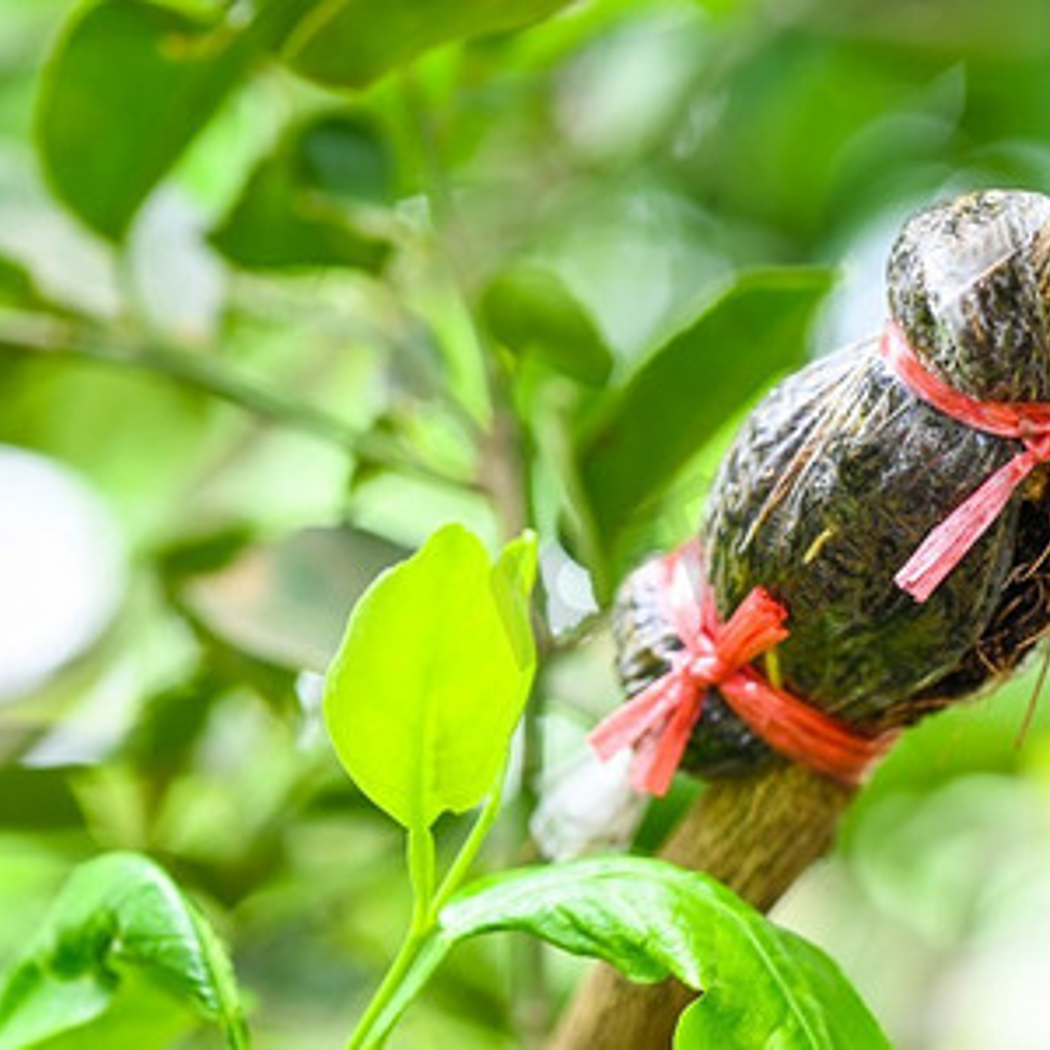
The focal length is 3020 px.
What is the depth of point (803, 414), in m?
0.52
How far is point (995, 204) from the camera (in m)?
0.51
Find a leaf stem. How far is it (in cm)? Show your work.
Pixel: (467, 848)
Endpoints: (435, 915), (502, 785)
Apparent size = sqrt((502 - 435)^2 + (915 - 785)^2) = 146 px
True size ≈ 2.4 cm
Distance = focal length * true size / apparent size = 3020 * 2.4 / 146 = 49.6 cm
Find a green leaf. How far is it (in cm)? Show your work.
Pixel: (435, 677)
Endpoints: (393, 817), (474, 537)
Apparent size = sqrt((474 - 393)^2 + (817 - 537)^2) = 291 px
True size ≈ 4.7 cm
Distance = focal length * true size / apparent size = 3020 * 4.7 / 291 = 48.8 cm
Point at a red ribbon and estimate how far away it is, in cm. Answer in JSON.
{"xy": [1037, 449], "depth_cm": 49.7}
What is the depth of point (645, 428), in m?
0.64
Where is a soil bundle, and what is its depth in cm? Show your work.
Pixel: (887, 523)
Endpoints: (656, 789), (1048, 201)
Apparent size = sqrt((1048 - 656)^2 + (789 - 201)^2) = 707 px
True size ≈ 12.2 cm
Distance = focal length * true size / apparent size = 3020 * 12.2 / 707 = 52.1 cm
